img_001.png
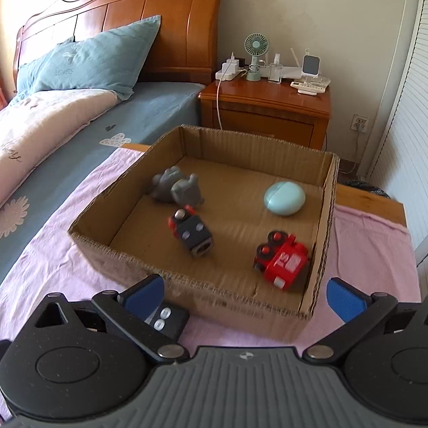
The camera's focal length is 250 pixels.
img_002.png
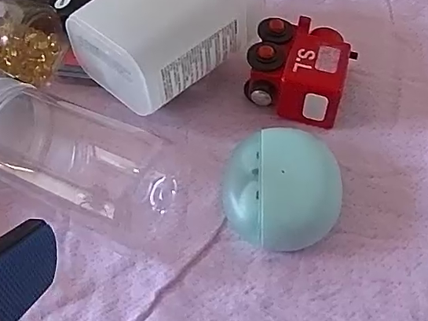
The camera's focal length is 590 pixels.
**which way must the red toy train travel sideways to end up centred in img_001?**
left

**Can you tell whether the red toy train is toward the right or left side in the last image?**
right

